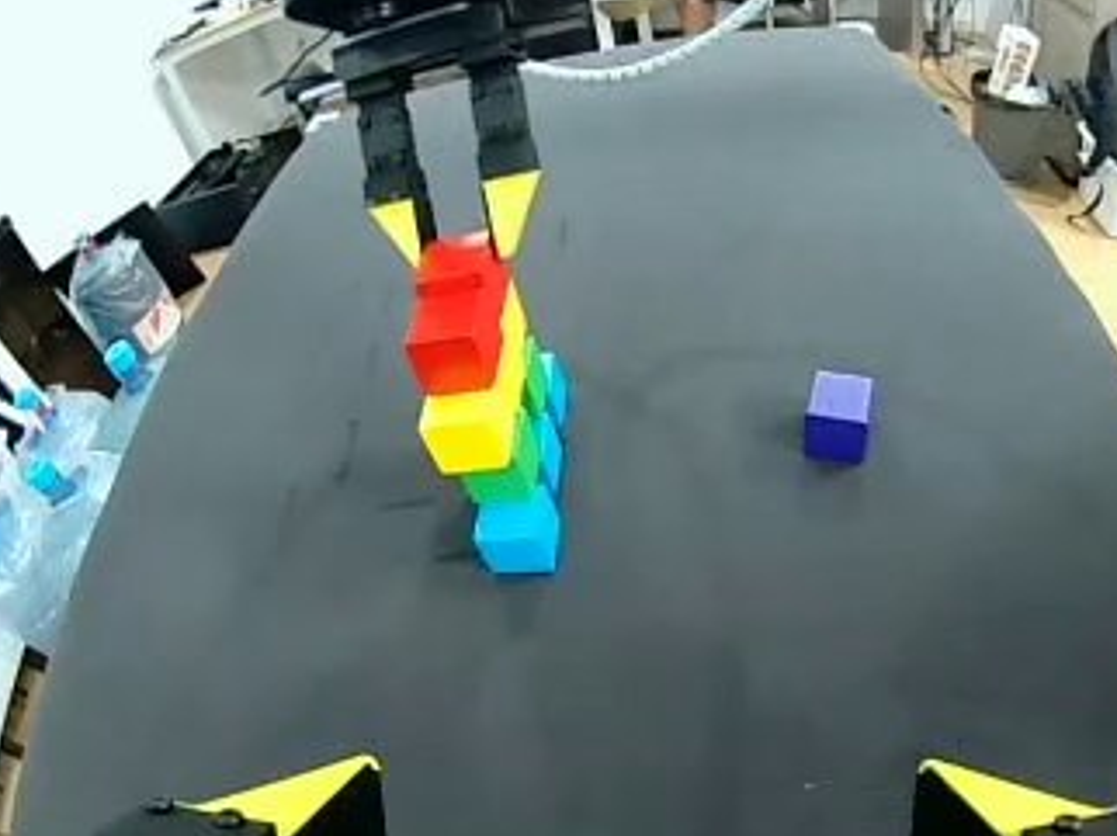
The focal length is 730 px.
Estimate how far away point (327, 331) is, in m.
0.482
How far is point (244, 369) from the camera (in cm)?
47.7
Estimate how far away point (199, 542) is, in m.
0.384
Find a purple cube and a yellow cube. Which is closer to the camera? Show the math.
Purple cube: at (837, 421), depth ≈ 33.1 cm
Yellow cube: at (466, 428), depth ≈ 28.2 cm
Depths: 28.2 < 33.1
Closer: yellow cube
